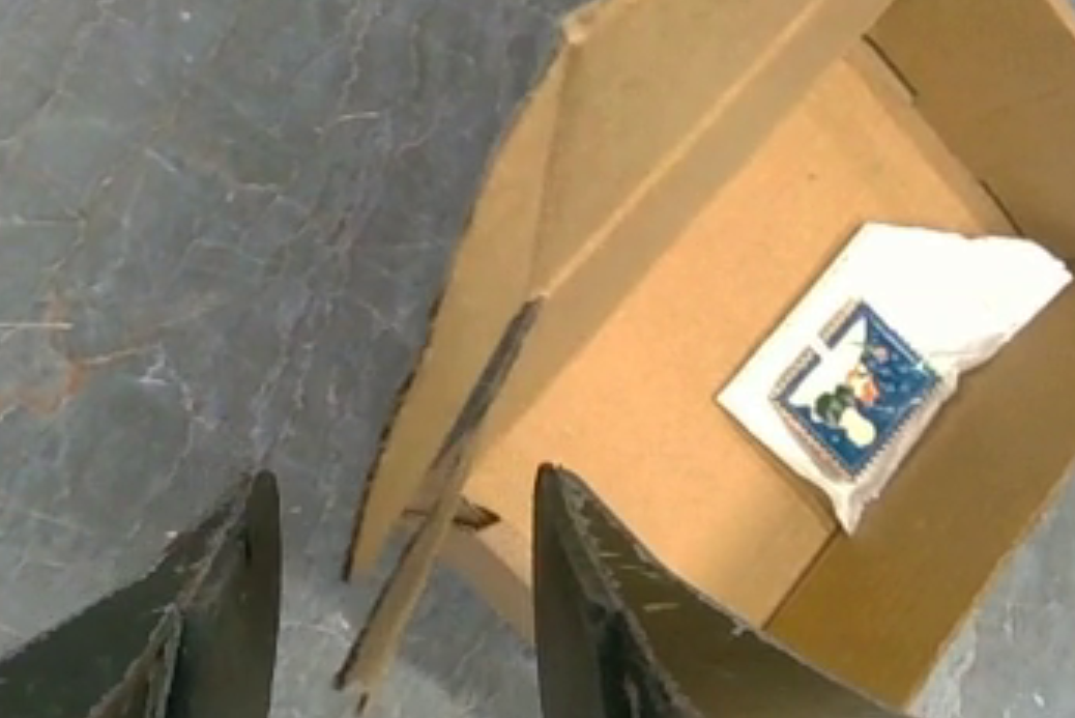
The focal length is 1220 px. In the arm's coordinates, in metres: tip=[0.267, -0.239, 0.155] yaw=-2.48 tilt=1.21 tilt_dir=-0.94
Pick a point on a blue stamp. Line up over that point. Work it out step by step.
Blue stamp: at (852, 390)
Spot straight below the gripper: (358, 637)
Gap right in the image ≈ 0.122 m
Gap up in the image ≈ 0.060 m
Image right, in the arm's axes = (cos(yaw), sin(yaw)) = (cos(-2.48), sin(-2.48)) = (-0.789, -0.614)
Image up, in the arm's axes = (-sin(yaw), cos(yaw)) = (0.614, -0.789)
Move = gap right * image right + gap up * image up = 0.122 * (-0.789, -0.614) + 0.060 * (0.614, -0.789) = (-0.059, -0.122) m
Target = tip + move = (0.267, -0.239) + (-0.059, -0.122) = (0.208, -0.361) m
Distance to move = sqrt((-0.059)^2 + (-0.122)^2) = 0.136 m
Lined up already (within 0.02 m)? 0.136 >= 0.02, so no
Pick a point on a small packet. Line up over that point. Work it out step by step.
Small packet: at (914, 306)
Spot straight below the gripper: (358, 637)
Gap right in the image ≈ 0.142 m
Gap up in the image ≈ 0.082 m
Image right, in the arm's axes = (cos(yaw), sin(yaw)) = (cos(-2.48), sin(-2.48)) = (-0.789, -0.614)
Image up, in the arm's axes = (-sin(yaw), cos(yaw)) = (0.614, -0.789)
Move = gap right * image right + gap up * image up = 0.142 * (-0.789, -0.614) + 0.082 * (0.614, -0.789) = (-0.062, -0.152) m
Target = tip + move = (0.267, -0.239) + (-0.062, -0.152) = (0.205, -0.391) m
Distance to move = sqrt((-0.062)^2 + (-0.152)^2) = 0.164 m
Lined up already (within 0.02 m)? 0.164 >= 0.02, so no
